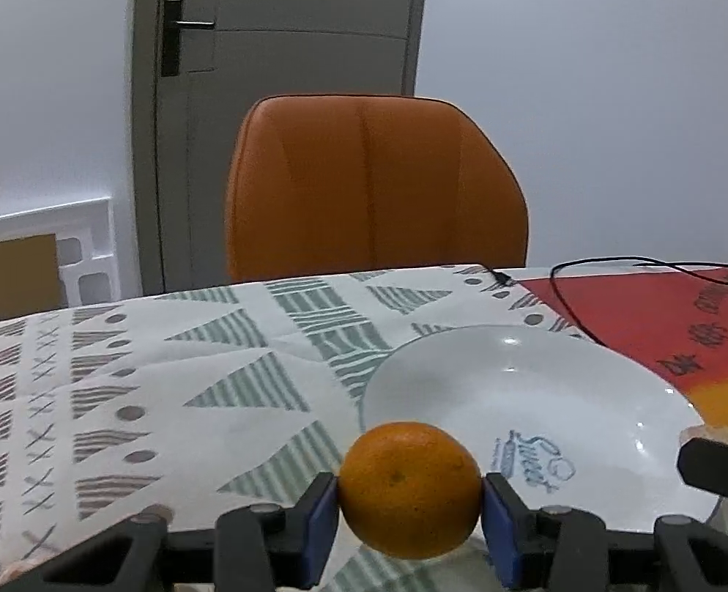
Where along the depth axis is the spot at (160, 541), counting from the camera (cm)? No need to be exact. 8 centimeters
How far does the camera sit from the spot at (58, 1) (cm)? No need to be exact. 120 centimeters
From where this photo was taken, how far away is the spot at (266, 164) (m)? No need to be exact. 0.68 meters
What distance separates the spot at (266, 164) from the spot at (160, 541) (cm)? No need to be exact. 64 centimeters
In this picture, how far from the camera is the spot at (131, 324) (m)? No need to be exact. 0.42 meters
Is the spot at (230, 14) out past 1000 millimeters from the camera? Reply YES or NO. YES
